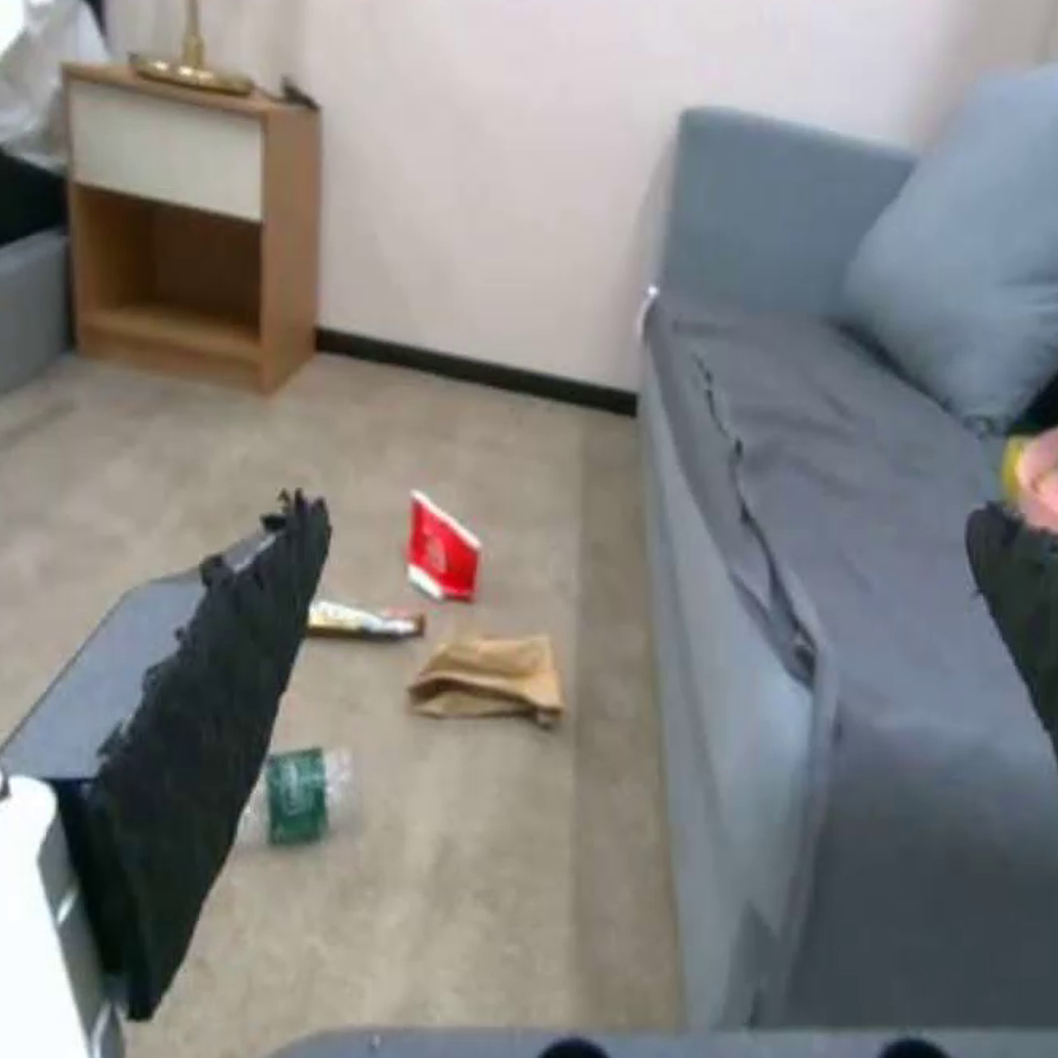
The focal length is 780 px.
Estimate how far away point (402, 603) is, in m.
1.14
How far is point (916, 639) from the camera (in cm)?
57.4
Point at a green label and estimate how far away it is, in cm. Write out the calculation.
Pixel: (297, 775)
Opposite edges: (268, 798), (325, 795)
Apparent size = sqrt((325 - 268)**2 + (798 - 795)**2) = 57 px
Real size ~ 5.2 cm
Distance from the camera = focal length * real size / apparent size = 780 * 5.2 / 57 = 71.2 cm
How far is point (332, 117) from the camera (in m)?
1.82
